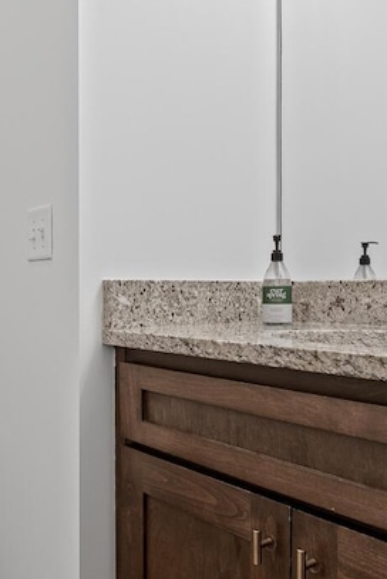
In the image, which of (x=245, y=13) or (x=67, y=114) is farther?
(x=245, y=13)

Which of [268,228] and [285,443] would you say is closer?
[285,443]

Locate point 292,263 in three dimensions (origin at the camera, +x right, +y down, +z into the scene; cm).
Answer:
(24, -6, 164)

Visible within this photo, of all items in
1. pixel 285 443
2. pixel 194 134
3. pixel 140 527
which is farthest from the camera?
pixel 194 134

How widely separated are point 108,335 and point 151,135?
1.42 feet

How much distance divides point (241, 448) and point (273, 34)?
3.64 ft

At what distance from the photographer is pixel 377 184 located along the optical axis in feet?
4.89

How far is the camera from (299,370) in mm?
906

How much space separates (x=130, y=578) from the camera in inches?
49.7

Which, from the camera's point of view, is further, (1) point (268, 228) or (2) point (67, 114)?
(1) point (268, 228)

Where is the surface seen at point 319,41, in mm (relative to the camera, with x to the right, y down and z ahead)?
(297, -595, 1618)

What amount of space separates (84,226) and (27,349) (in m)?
0.36

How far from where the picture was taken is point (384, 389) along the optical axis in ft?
2.66

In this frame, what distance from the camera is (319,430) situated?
2.92 feet

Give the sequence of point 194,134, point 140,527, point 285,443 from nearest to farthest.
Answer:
point 285,443 → point 140,527 → point 194,134

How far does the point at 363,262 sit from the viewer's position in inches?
58.8

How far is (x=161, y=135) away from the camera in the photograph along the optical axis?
1.41 metres

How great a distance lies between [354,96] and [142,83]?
51 cm

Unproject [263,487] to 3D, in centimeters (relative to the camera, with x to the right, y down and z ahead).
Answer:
(10, 29, 97)

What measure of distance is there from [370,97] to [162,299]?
659mm

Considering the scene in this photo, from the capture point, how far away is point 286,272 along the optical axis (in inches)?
59.7

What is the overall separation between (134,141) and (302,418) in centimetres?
70

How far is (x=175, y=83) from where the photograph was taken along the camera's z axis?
4.71ft
